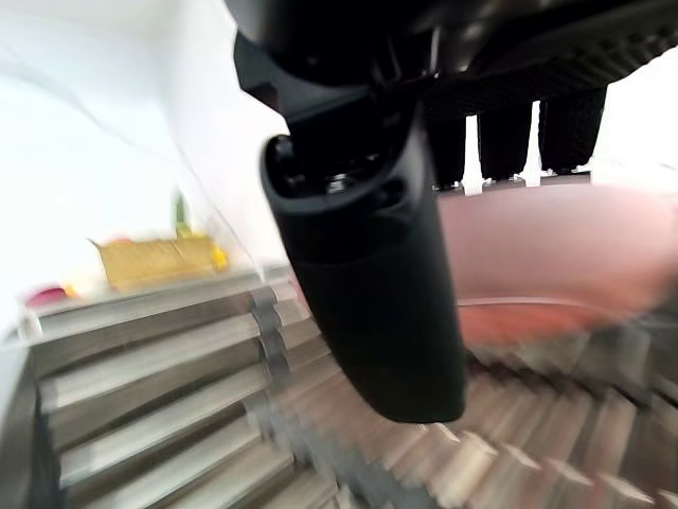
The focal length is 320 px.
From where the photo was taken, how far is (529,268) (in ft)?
0.279

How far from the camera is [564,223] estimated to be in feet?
0.262

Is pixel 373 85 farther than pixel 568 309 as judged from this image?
No

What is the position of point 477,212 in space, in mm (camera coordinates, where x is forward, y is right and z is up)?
(90, 37, 13)

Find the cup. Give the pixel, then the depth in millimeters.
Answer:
[550,243], 82 millimeters

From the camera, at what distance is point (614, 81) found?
6.2cm

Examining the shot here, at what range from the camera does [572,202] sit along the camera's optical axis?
0.079 meters

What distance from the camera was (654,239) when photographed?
7.0 centimetres

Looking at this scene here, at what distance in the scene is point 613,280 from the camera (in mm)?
73

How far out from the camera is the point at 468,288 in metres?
0.095

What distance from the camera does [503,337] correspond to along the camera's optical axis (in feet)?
0.303

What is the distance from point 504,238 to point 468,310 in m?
0.023

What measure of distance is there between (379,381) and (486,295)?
4.7 cm

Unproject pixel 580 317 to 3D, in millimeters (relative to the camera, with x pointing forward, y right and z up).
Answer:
(78, 57, -15)

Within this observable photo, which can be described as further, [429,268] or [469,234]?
[469,234]
